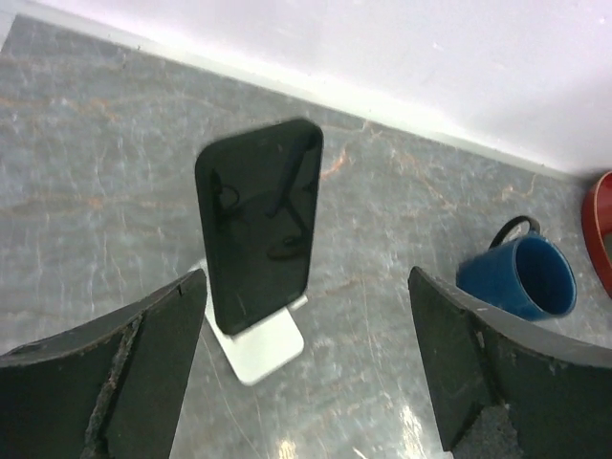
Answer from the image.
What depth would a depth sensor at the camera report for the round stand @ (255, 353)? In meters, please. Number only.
0.317
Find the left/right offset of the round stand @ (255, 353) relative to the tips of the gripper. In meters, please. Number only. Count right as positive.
-0.045
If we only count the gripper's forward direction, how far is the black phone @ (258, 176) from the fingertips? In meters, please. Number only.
0.067
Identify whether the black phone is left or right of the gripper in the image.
left
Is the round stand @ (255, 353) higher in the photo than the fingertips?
no
